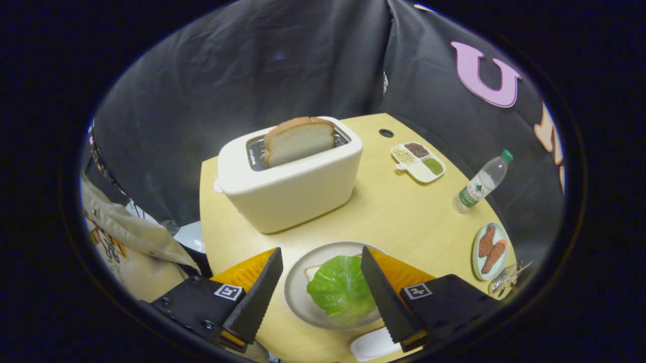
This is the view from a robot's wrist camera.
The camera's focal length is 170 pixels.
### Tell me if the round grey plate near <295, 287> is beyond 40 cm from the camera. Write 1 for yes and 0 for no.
0

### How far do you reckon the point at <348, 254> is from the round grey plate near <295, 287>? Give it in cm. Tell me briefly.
Straight line: 11.1 cm.

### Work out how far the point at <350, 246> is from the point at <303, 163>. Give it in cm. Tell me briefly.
Roughly 17.7 cm.

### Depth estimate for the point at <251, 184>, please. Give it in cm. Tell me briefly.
I'd say 17.2 cm.

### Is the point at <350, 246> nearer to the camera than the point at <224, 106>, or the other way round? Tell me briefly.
The point at <350, 246> is nearer the lens.

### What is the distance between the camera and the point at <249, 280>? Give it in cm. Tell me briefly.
That's 8.0 cm.

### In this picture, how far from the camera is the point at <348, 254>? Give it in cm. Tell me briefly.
Roughly 26.1 cm.

